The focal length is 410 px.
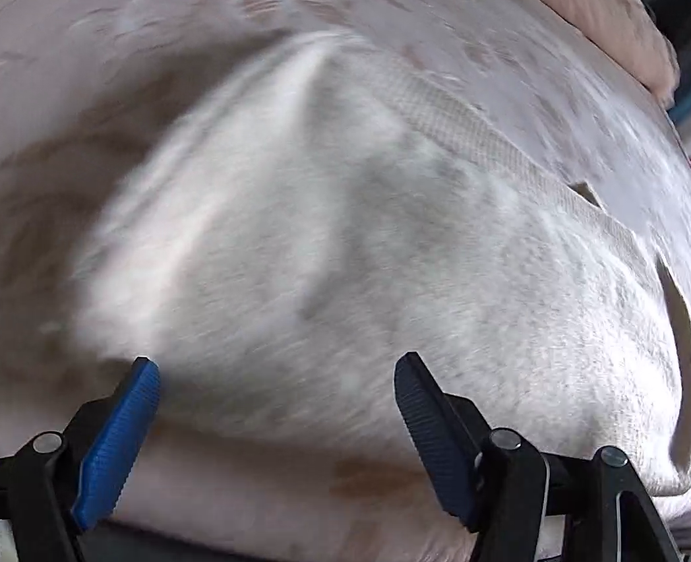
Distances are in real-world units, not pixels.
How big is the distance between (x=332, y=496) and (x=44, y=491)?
0.442 ft

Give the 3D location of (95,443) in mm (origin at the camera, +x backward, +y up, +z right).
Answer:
(-66, -34, -48)

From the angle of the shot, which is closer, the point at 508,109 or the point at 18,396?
the point at 18,396

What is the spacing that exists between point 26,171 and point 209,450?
0.500 feet

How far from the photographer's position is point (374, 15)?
1.102 ft

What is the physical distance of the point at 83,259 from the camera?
0.11m

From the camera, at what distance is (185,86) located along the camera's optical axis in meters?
0.20

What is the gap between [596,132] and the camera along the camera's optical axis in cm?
49.9

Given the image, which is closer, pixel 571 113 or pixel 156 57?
pixel 156 57

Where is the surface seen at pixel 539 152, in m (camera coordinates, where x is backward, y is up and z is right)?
(-0.358, 0.121, 0.198)

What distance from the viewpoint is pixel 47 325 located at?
12.8 centimetres

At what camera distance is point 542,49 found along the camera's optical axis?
0.57 m

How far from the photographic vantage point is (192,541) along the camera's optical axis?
136 millimetres

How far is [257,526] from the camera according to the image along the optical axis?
5.65 inches

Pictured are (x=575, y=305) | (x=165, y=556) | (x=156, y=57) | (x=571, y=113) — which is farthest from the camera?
(x=571, y=113)

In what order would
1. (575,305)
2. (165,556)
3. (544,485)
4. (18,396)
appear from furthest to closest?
1. (575,305)
2. (165,556)
3. (18,396)
4. (544,485)

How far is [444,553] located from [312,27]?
370 mm

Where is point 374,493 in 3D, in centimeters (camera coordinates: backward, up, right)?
(-17.1, -9.8, 1.7)

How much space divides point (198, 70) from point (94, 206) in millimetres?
114

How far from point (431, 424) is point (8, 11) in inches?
13.46

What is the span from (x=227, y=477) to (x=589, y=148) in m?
0.54

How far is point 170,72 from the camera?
201 millimetres

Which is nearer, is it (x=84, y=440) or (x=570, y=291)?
(x=84, y=440)
